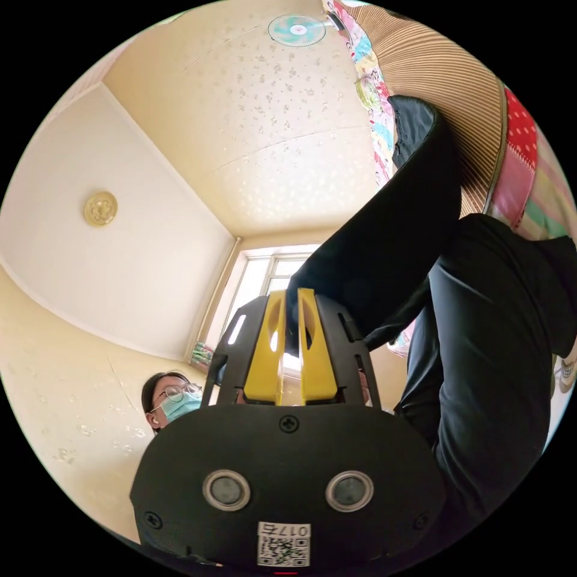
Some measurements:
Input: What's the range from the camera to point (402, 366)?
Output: ~50.2 in
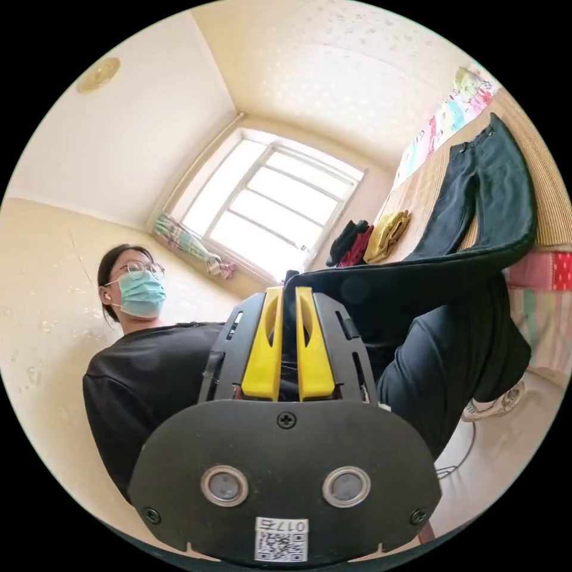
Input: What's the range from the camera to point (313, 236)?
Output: ~73.1 in
